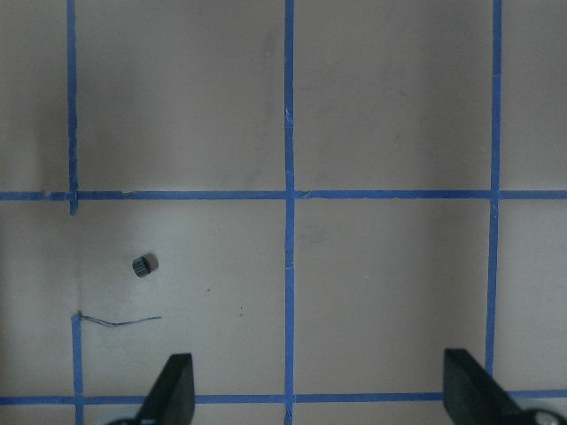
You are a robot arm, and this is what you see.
dist the surface at (x=537, y=321) to the surface at (x=430, y=300) in m? Roughly 0.132 m.
What distance is the surface at (x=446, y=160) from the camera at in m? Roughly 0.476 m.
What is the true 3D distance from the surface at (x=243, y=226) to the surface at (x=392, y=383) in m? Roughly 0.257 m.
What's the depth to the surface at (x=414, y=137) in m? Roughly 0.474 m.
Please report the distance between the lens and the surface at (x=243, y=226). I need it in m. Roughly 0.475 m.
Please verify whether the lens is less than 0.2 m from the surface at (x=537, y=321). Nope.
the depth at the surface at (x=392, y=383) in m? Roughly 0.487 m.
